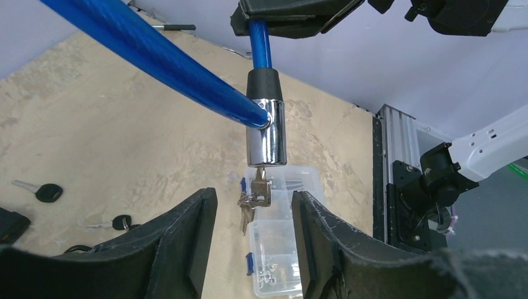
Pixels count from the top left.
> How far to go forward till I'm level with the key seen at (48, 192)?
0.120 m.
> Is the key seen at (48, 192) right of the gripper or left of it?
Left.
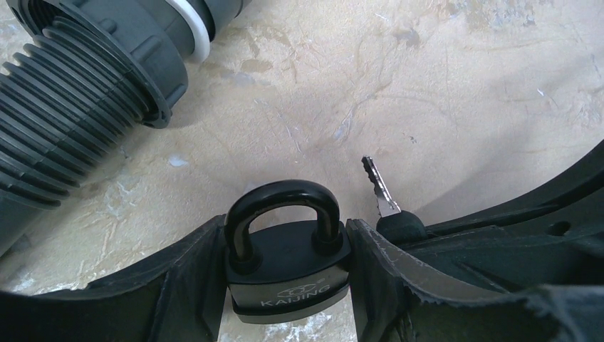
> How far to go forward till I'm level with the key seen at (399, 226)?
0.011 m.
> Is the key seen at (399, 226) right of the gripper or left of it?
Right.
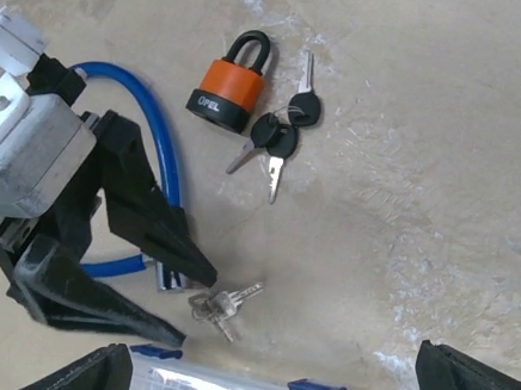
> How far to go forward till I'm level with the orange padlock seen at (225, 98)?
0.247 m.
> Is the key seen at (305, 117) right of the gripper or left of it?
Right.
